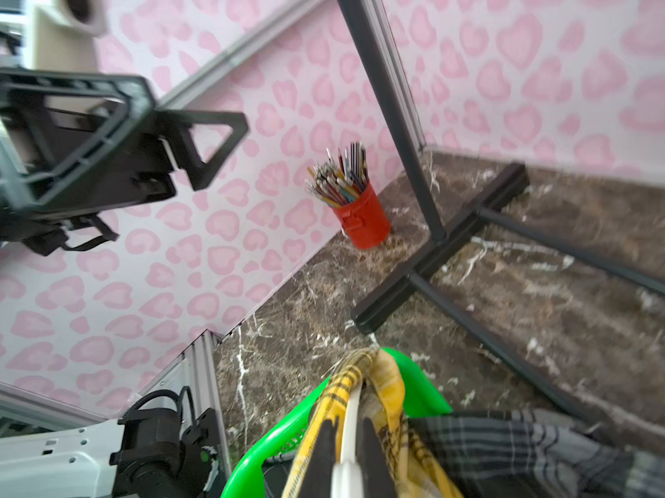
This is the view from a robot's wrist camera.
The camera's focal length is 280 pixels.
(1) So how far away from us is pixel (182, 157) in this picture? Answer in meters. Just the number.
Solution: 0.246
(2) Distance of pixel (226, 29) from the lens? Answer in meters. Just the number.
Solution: 0.522
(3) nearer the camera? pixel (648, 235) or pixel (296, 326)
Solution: pixel (648, 235)
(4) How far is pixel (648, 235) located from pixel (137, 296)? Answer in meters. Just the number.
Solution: 0.867
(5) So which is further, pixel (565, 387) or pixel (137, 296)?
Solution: pixel (137, 296)
